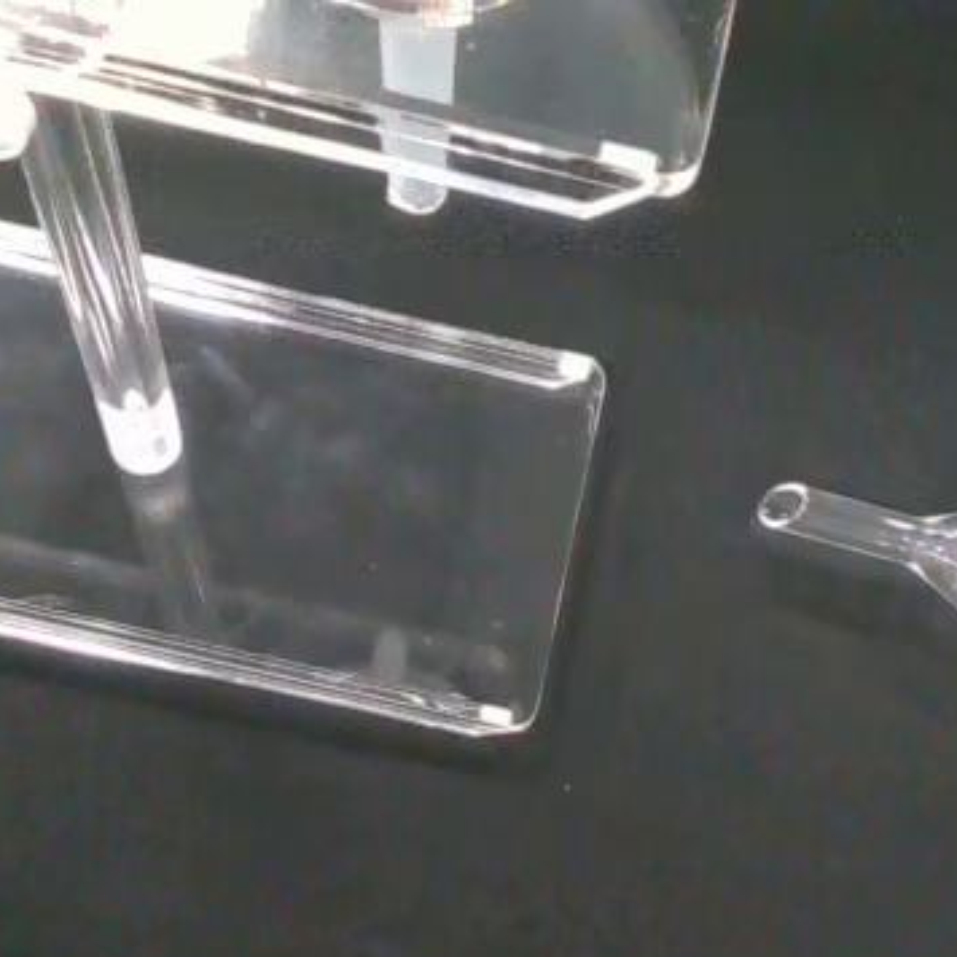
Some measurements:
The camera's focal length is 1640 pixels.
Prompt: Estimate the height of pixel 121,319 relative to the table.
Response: around 0.065 m

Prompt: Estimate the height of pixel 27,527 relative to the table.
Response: around 0.000 m

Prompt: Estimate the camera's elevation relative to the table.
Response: around 0.345 m

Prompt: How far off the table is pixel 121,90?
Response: around 0.178 m

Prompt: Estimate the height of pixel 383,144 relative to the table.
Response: around 0.179 m

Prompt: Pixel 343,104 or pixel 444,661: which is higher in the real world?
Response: pixel 343,104

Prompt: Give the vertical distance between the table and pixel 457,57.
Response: around 0.183 m

